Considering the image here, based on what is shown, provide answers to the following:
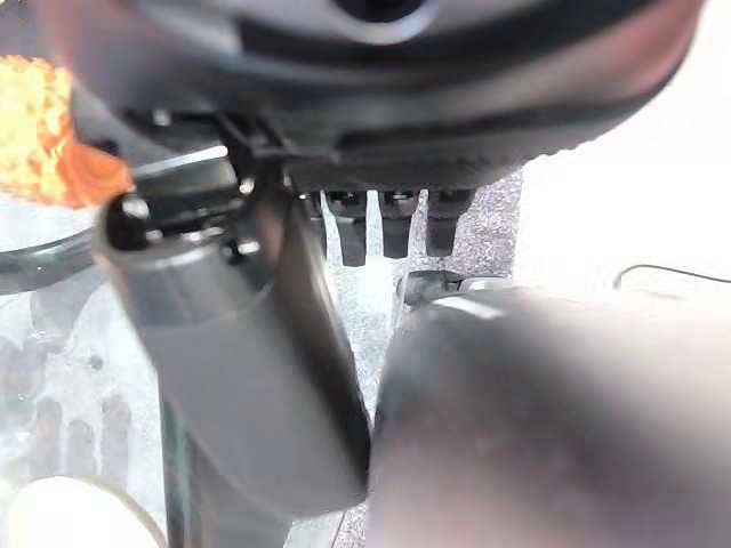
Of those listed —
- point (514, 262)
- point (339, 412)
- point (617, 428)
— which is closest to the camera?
point (617, 428)

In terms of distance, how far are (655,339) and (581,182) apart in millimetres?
639

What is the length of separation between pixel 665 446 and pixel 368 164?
0.061 meters

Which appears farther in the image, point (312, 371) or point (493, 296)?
point (493, 296)

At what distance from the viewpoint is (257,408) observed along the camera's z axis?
2.37 inches

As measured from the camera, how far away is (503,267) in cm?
61.6

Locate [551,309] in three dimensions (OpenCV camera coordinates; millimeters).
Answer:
(43, 6, 78)

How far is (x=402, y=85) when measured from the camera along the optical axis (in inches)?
1.75

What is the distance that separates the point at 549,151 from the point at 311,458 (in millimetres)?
74

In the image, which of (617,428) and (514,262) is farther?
(514,262)

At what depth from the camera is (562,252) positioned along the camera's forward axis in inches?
23.18

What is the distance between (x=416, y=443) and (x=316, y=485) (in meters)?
0.026

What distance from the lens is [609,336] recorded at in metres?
0.066

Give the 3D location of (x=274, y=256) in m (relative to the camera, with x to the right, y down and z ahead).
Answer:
(-0.013, -0.004, 0.052)

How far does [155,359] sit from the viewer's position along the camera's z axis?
0.054m

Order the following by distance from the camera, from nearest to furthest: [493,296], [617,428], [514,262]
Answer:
1. [617,428]
2. [493,296]
3. [514,262]

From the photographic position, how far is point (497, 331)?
7.4 cm

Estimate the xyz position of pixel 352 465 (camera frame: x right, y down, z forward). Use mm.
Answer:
(-2, 40, 76)

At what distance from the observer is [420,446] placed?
0.062 m

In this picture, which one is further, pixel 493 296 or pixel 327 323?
pixel 493 296

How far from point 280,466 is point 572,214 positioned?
2.166ft

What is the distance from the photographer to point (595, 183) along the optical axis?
581mm

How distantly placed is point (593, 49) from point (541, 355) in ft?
0.157
